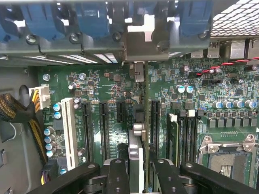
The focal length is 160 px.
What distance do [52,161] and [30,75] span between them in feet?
0.352

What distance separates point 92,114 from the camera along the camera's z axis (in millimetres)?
193

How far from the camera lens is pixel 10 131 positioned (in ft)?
0.476

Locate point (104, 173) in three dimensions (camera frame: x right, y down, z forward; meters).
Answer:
(-0.015, 0.046, 0.099)

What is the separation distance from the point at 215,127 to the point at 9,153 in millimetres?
227

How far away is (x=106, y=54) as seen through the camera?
100mm

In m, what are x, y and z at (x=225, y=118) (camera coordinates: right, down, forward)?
(0.120, 0.024, 0.196)

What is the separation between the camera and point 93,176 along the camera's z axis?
94 millimetres

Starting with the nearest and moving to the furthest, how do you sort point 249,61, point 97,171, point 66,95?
point 97,171 → point 249,61 → point 66,95

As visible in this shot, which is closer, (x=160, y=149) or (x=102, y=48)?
(x=102, y=48)

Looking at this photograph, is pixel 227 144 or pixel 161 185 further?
pixel 227 144

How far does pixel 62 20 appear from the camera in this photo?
0.225 feet

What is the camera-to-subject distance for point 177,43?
0.254 ft

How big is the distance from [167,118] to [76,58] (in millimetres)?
128

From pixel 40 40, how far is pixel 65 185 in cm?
7.2

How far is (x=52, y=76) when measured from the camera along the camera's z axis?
0.185 m

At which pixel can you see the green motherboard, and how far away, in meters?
(109, 85), 0.188 meters

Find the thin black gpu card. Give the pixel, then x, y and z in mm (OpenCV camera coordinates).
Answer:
(136,160), at (6, 46, 121)

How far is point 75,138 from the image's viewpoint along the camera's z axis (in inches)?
7.57
